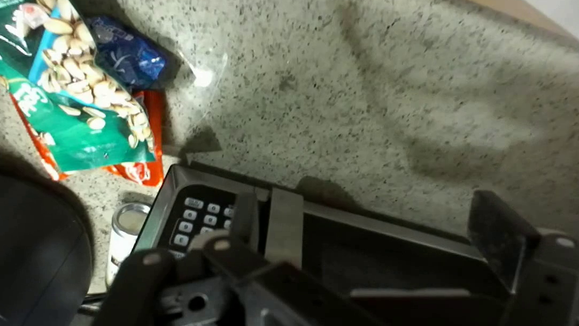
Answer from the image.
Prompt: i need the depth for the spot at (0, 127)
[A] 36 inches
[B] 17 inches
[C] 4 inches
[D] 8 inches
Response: [B]

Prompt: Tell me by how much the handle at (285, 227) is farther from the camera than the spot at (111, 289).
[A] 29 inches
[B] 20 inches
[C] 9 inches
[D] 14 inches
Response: [C]

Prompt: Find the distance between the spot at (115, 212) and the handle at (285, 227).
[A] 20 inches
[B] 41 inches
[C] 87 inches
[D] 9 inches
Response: [D]

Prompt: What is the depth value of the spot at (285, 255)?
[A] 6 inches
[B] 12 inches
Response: [B]

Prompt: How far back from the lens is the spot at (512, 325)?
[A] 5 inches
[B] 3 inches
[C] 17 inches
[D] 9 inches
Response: [B]

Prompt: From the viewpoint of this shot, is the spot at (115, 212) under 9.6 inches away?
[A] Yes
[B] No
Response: [B]

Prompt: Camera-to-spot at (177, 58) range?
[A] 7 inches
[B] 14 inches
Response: [B]

